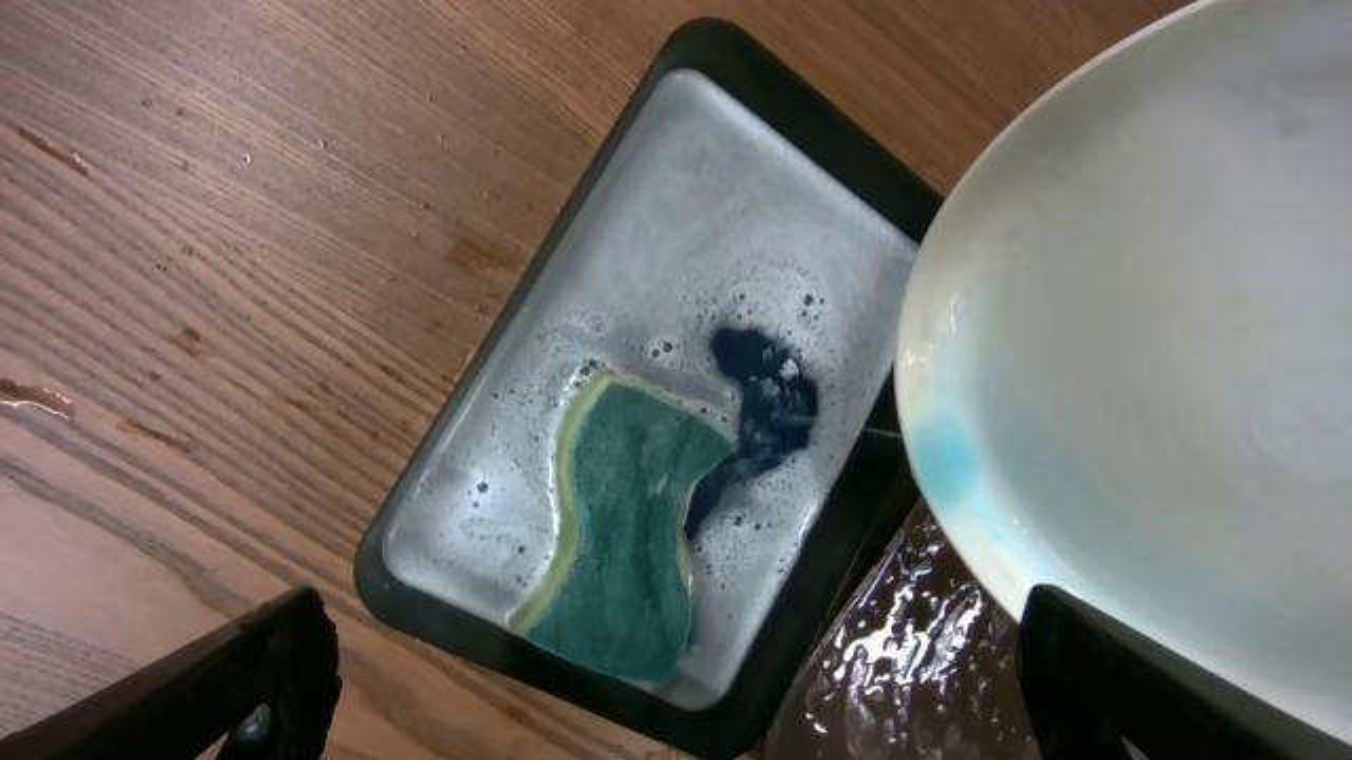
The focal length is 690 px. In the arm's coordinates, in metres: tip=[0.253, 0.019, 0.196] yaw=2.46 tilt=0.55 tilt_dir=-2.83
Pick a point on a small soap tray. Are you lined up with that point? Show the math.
Small soap tray: pixel (455, 454)
Going straight down, the gripper lands at: (519, 457)
Offset right in the image ≈ -0.025 m
Offset up in the image ≈ 0.001 m
Image right, in the arm's axes = (cos(yaw), sin(yaw)) = (cos(2.46), sin(2.46)) = (-0.777, 0.630)
Image up, in the arm's axes = (-sin(yaw), cos(yaw)) = (-0.630, -0.777)
Move = offset right × image right + offset up × image up = -0.025 × (-0.777, 0.630) + 0.001 × (-0.630, -0.777) = (0.019, -0.017) m
Target = tip + move = (0.253, 0.019) + (0.019, -0.017) = (0.272, 0.002) m
Distance to move = √(0.019² + (-0.017)²) = 0.025 m
Lined up (within 0.02 m)? 0.025 ≥ 0.02, so no
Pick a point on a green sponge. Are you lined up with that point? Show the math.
Green sponge: pixel (624, 528)
Going straight down, the gripper lands at: (519, 457)
Offset right in the image ≈ 0.042 m
Offset up in the image ≈ -0.030 m
Image right, in the arm's axes = (cos(yaw), sin(yaw)) = (cos(2.46), sin(2.46)) = (-0.777, 0.630)
Image up, in the arm's axes = (-sin(yaw), cos(yaw)) = (-0.630, -0.777)
Move = offset right × image right + offset up × image up = 0.042 × (-0.777, 0.630) + (-0.030) × (-0.630, -0.777) = (-0.014, 0.050) m
Target = tip + move = (0.253, 0.019) + (-0.014, 0.050) = (0.239, 0.069) m
Distance to move = √((-0.014)² + 0.050²) = 0.052 m
Lined up (within 0.02 m)? 0.052 ≥ 0.02, so no
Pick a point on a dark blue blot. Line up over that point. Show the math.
Dark blue blot: pixel (761, 402)
Going straight down, the gripper lands at: (519, 457)
Offset right in the image ≈ 0.113 m
Offset up in the image ≈ 0.024 m
Image right, in the arm's axes = (cos(yaw), sin(yaw)) = (cos(2.46), sin(2.46)) = (-0.777, 0.630)
Image up, in the arm's axes = (-sin(yaw), cos(yaw)) = (-0.630, -0.777)
Move = offset right × image right + offset up × image up = 0.113 × (-0.777, 0.630) + 0.024 × (-0.630, -0.777) = (-0.103, 0.053) m
Target = tip + move = (0.253, 0.019) + (-0.103, 0.053) = (0.150, 0.072) m
Distance to move = √((-0.103)² + 0.053²) = 0.116 m
Lined up to begin with (within 0.02 m)? 0.116 ≥ 0.02, so no
